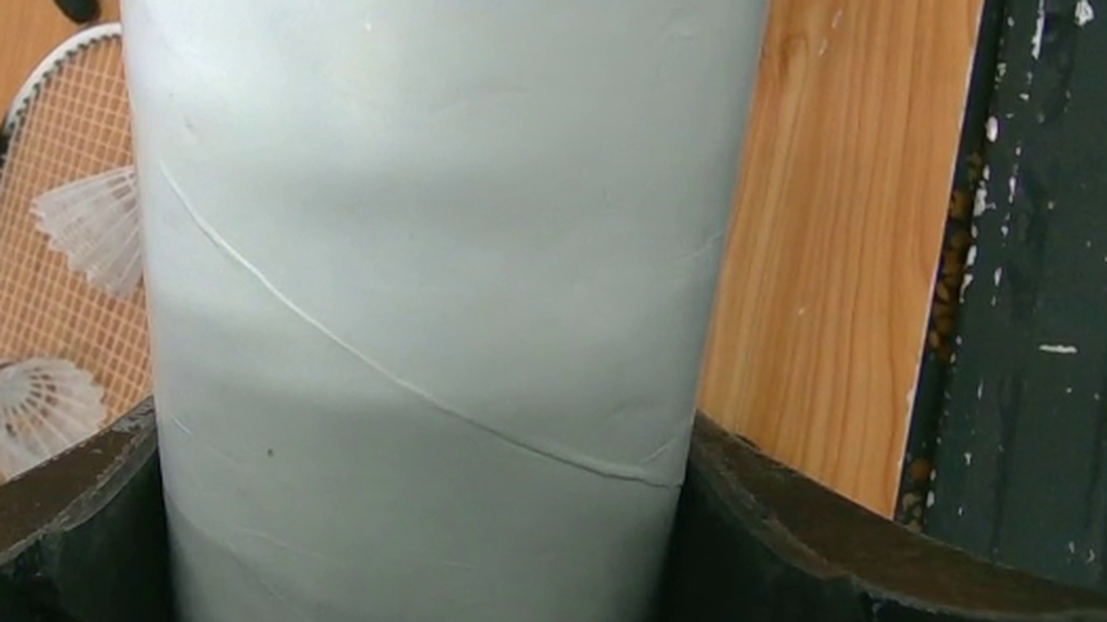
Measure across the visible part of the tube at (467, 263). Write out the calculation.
Real span ≈ 5.2 cm
Endpoints: (146, 263), (717, 263)
Apparent span = 717 - 146 = 571 px
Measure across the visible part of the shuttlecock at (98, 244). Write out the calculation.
Real span ≈ 5.5 cm
Endpoints: (80, 181), (113, 294)
Apparent span = sqrt((113 - 80)^2 + (294 - 181)^2) = 118 px
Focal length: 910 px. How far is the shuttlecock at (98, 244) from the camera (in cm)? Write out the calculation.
Depth = focal length * real span / apparent span = 910 * 5.5 / 118 = 42.4 cm
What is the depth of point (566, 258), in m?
0.073
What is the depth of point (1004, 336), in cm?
27.9
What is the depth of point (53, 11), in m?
0.534
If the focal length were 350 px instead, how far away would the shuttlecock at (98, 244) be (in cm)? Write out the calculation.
Depth = focal length * real span / apparent span = 350 * 5.5 / 118 = 16.3 cm
